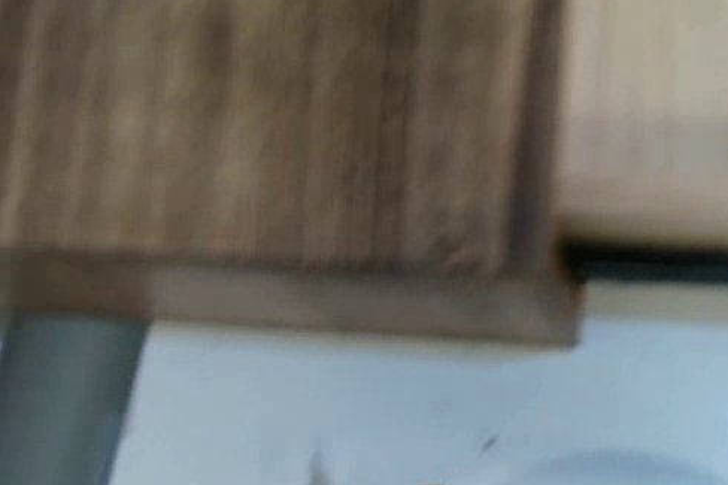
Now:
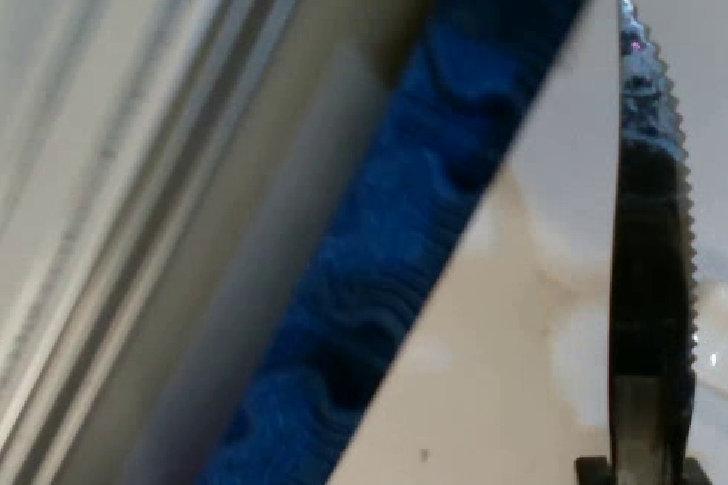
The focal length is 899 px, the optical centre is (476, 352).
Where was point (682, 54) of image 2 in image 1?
[191, 403]
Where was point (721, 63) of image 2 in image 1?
[216, 402]
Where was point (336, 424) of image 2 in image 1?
out of view
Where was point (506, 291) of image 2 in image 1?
out of view
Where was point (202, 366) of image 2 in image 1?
out of view
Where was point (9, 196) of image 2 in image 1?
out of view
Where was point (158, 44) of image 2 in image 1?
out of view
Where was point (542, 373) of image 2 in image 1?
out of view
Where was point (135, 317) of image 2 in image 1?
out of view
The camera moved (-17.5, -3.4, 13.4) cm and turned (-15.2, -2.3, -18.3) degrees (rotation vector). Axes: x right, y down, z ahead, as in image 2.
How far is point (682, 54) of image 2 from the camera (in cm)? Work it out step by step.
Match in image 1: (191, 403)
Lens distortion: small
Without the rotation = (191, 403) rotated by (15.2, 2.3, 18.3) degrees = (258, 77)
Disparity in x = 258 − 682 = -424 px
Pixels from centre = 258 − 476 = -218 px
Depth = (focal length × move right − pixels from centre × move ahead) / disparity = (899 × (-17.5) − (-218) × 13.4) / (-424) = (-15732.5 − (-2921.2)) / (-424) = -12811.3 / (-424) = 30.2 cm
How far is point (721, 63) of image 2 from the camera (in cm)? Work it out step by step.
Match in image 1: (216, 402)
Lens distortion: small
Without the rotation = (216, 402) rotated by (15.2, 2.3, 18.3) degrees = (282, 84)
Disparity in x = 282 − 721 = -439 px
Pixels from centre = 282 − 476 = -194 px
Depth = (focal length × move right − pixels from centre × move ahead) / disparity = (899 × (-17.5) − (-194) × 13.4) / (-439) = (-15732.5 − (-2599.6)) / (-439) = -13132.9 / (-439) = 29.9 cm
